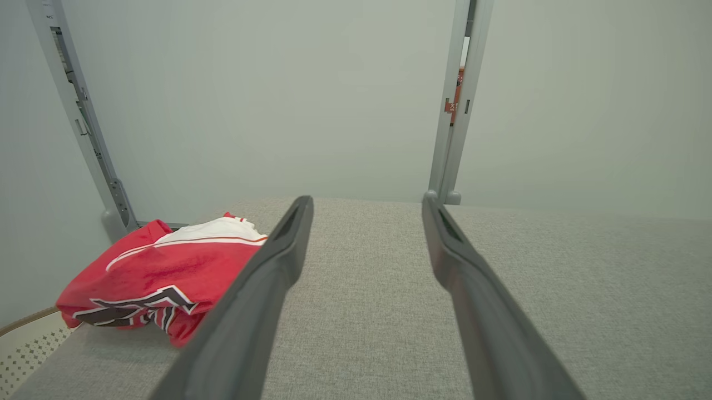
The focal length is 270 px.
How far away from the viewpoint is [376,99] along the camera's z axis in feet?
2.263

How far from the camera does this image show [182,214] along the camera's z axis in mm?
866

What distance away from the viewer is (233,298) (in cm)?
6.4

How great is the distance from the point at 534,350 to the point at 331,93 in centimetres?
70.1

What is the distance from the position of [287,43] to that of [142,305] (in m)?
0.628

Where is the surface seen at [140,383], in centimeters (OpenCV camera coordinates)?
(-16.7, 14.8, 19.8)

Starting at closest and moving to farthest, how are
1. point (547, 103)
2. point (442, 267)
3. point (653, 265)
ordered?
1. point (442, 267)
2. point (653, 265)
3. point (547, 103)

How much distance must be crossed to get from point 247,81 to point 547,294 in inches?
28.86

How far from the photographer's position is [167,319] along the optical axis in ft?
0.695

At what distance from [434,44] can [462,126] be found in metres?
0.215

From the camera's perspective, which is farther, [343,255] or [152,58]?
[152,58]

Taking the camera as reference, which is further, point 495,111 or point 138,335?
point 495,111

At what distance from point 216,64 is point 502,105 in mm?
723

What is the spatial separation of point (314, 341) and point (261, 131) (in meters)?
0.629

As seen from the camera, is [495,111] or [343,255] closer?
[343,255]

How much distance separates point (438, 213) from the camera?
0.096 m

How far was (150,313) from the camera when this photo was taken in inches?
9.21

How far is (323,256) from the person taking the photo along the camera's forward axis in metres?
0.321

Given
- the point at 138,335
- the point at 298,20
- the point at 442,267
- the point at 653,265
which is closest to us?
the point at 442,267

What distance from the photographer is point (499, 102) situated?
0.679m

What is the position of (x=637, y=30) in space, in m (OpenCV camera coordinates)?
(0.642, -0.373, 0.587)

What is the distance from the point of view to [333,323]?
0.797 feet

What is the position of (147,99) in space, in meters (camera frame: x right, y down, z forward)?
(-0.562, -0.247, 0.707)
